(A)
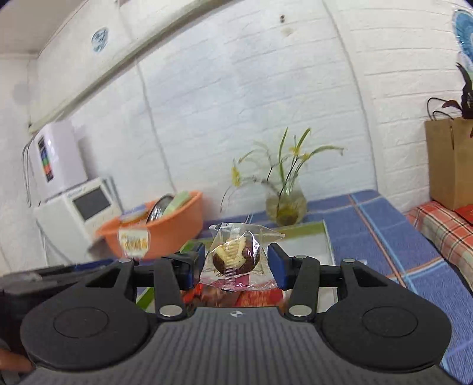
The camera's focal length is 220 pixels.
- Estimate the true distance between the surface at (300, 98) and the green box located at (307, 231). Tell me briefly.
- It's about 0.388 m.
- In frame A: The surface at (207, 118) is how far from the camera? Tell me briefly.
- Approximately 0.646 m.
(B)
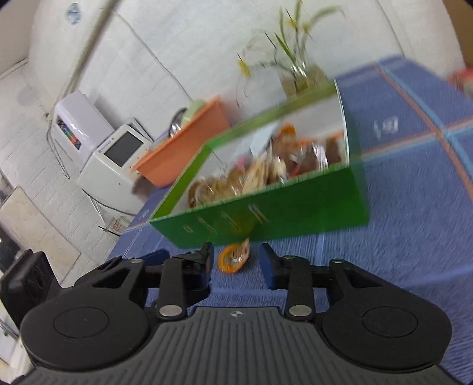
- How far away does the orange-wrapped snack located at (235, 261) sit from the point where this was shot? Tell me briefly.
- Approximately 0.226 m.
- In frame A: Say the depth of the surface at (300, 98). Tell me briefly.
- 0.563 m, roughly.
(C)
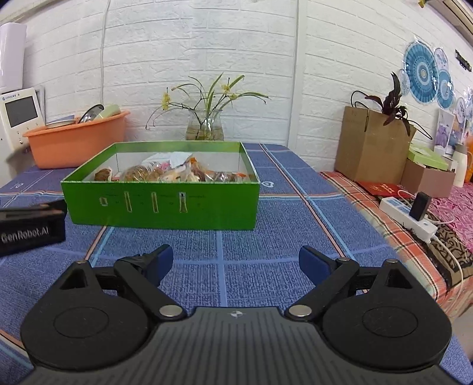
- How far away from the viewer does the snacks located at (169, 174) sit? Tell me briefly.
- It's about 0.312 m away.
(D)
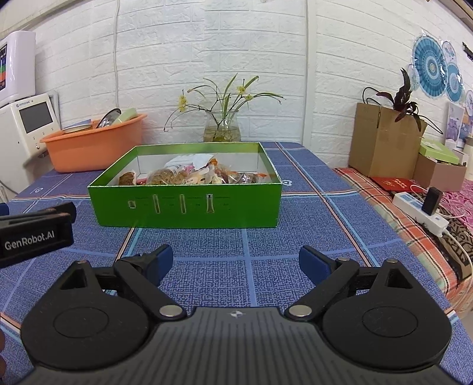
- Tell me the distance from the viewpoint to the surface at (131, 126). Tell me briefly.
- 0.524 m.
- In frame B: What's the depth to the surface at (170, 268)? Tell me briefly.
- I'd estimate 0.081 m.
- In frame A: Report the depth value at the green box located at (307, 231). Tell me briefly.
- 0.367 m or so.
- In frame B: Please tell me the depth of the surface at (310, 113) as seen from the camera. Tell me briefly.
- Looks like 0.314 m.
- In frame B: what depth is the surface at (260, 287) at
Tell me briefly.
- That's 0.191 m.
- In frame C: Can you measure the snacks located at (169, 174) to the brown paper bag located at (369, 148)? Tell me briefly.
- Straight line: 0.630 m.
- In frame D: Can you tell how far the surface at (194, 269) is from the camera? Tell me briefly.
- Approximately 0.235 m.
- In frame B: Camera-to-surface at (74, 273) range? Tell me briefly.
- Roughly 0.855 m from the viewpoint.
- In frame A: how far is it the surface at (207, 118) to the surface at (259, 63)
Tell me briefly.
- My estimate is 0.232 m.
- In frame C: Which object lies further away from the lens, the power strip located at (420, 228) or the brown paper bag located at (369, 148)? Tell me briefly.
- The brown paper bag, I'd say.
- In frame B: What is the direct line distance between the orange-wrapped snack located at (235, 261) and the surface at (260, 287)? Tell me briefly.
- My estimate is 0.045 m.
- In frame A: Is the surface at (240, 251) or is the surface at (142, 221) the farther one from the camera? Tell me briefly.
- Looks like the surface at (142, 221).
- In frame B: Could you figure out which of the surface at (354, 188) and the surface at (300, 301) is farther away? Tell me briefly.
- I think the surface at (354, 188).
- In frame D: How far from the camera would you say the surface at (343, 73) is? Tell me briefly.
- It's 0.639 m away.
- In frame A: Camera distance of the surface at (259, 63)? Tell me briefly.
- Around 0.556 m.
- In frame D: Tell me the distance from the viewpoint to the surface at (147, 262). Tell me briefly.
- The depth is 0.090 m.
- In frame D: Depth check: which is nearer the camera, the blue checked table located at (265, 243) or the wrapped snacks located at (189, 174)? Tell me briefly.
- The blue checked table, it seems.
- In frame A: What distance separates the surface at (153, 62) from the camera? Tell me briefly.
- About 0.622 m.
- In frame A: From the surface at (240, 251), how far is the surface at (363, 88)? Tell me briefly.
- That's roughly 0.606 m.
